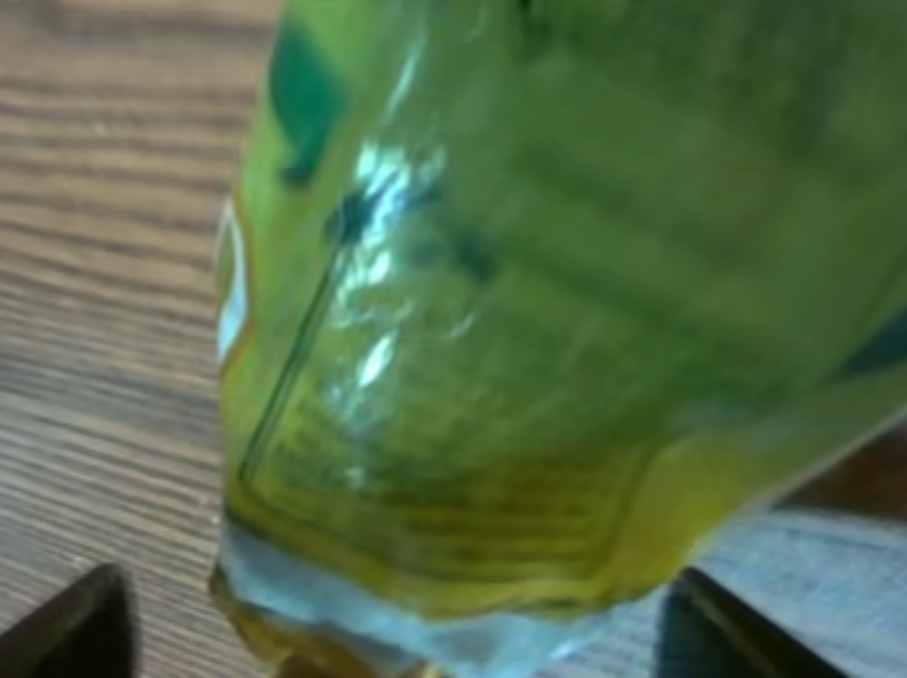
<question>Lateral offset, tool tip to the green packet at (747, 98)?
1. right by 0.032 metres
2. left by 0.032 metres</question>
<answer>1. right by 0.032 metres</answer>
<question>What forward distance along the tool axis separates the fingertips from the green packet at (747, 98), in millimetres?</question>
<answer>5 millimetres</answer>
